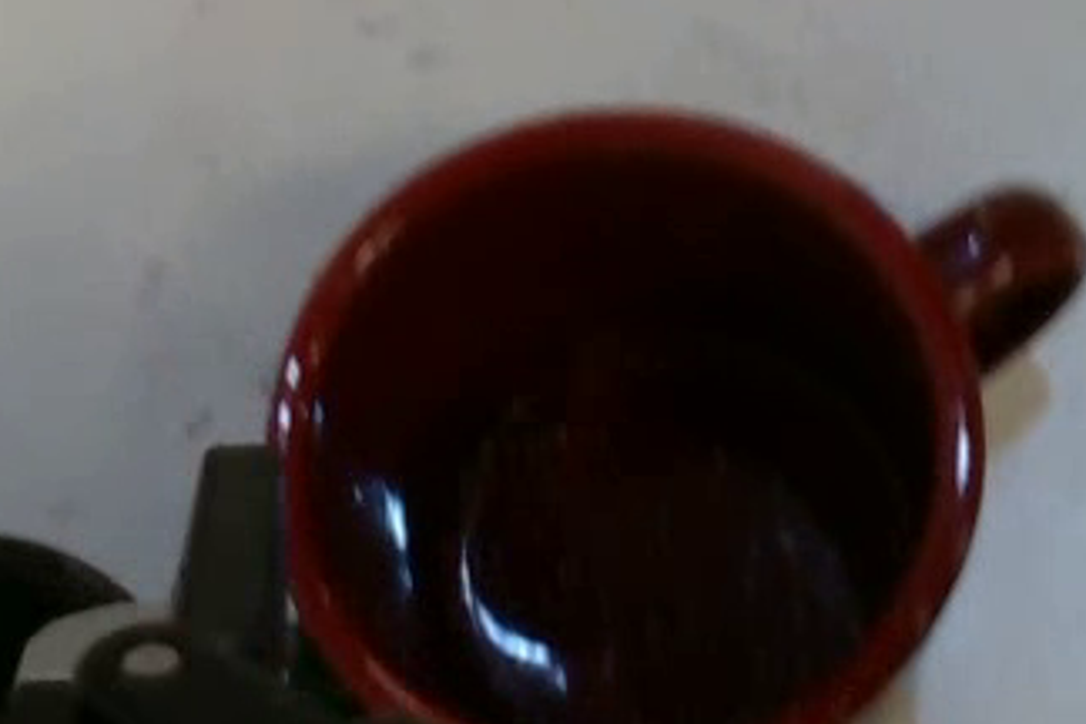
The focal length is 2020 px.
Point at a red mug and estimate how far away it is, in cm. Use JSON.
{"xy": [631, 420], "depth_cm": 36.6}
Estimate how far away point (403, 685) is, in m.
0.282
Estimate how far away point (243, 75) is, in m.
0.417
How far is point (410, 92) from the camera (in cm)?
40.5
